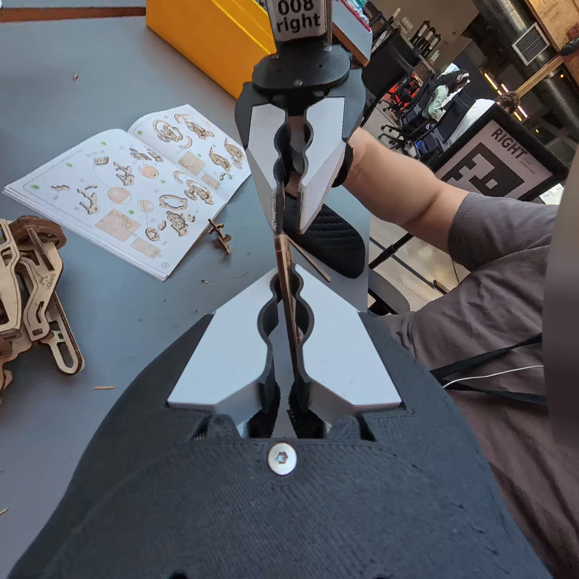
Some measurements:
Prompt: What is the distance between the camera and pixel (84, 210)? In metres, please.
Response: 0.227 metres.

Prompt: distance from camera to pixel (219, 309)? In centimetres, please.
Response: 9.8 centimetres.

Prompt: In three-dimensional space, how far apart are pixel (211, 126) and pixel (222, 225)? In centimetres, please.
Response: 22.7 centimetres.

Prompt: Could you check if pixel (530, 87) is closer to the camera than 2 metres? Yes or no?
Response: No.

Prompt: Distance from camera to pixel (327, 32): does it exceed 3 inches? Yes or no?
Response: Yes.

